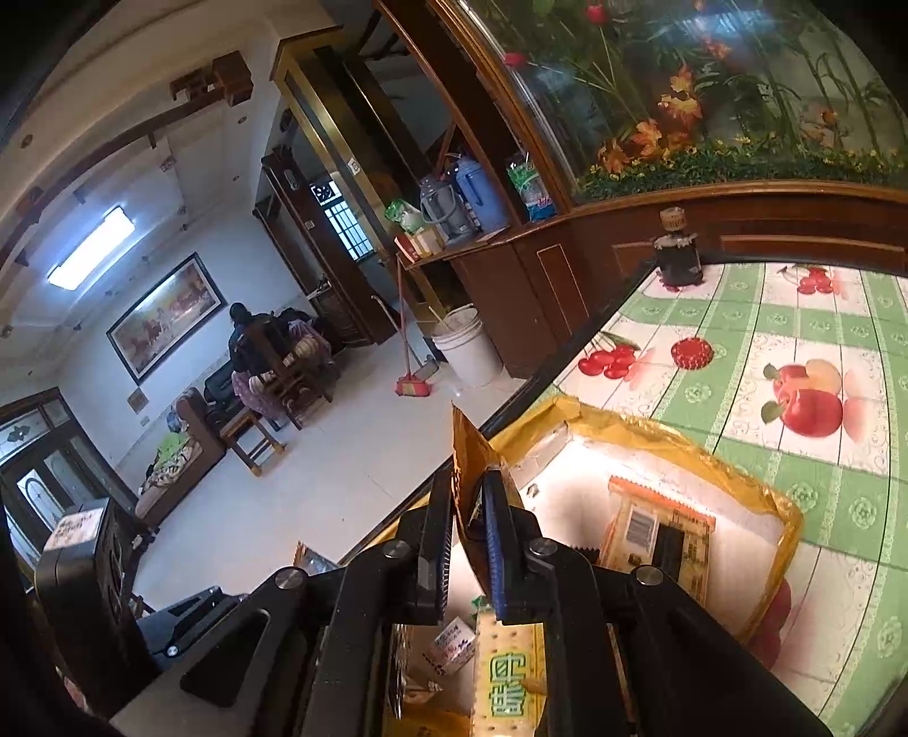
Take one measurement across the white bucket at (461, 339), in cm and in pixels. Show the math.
Actual size ≈ 45.6 cm
Edges: (449, 313), (484, 384)
Apparent size = sqrt((484 - 449)^2 + (384 - 313)^2) = 79 px
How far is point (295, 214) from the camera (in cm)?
300.1
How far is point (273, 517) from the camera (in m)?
1.887
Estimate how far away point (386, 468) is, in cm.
177.1
